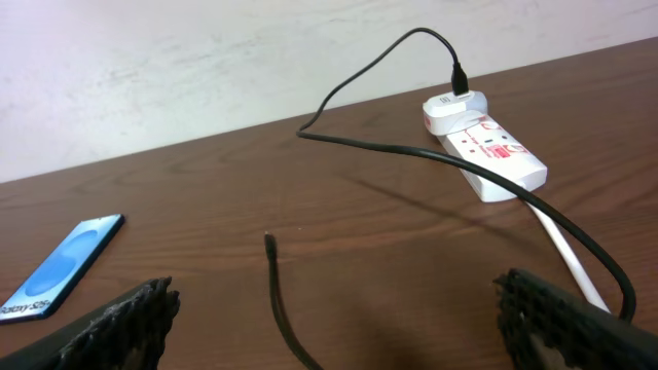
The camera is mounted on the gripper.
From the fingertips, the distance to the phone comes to 416 mm.
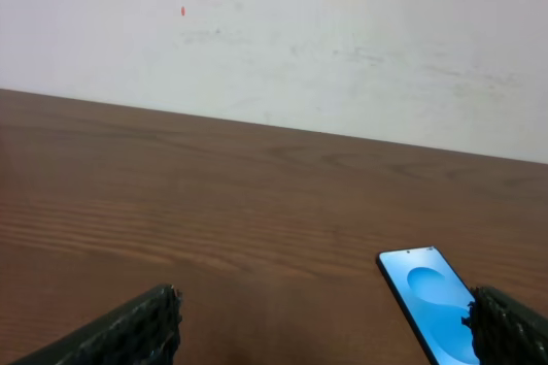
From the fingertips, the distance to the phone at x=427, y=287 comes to 255 mm.
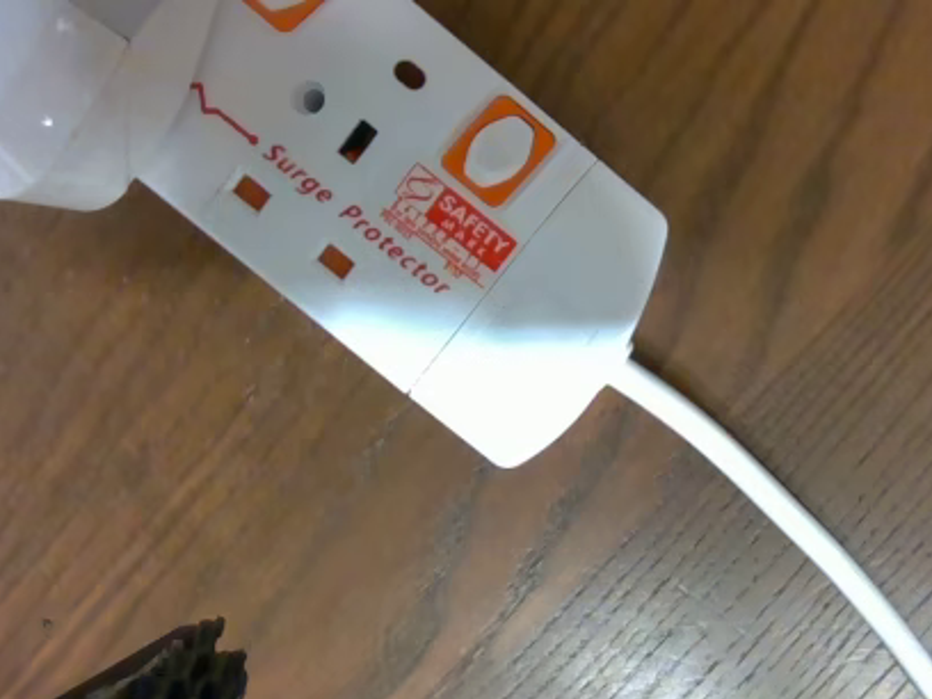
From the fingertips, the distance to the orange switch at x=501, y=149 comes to 107 mm.
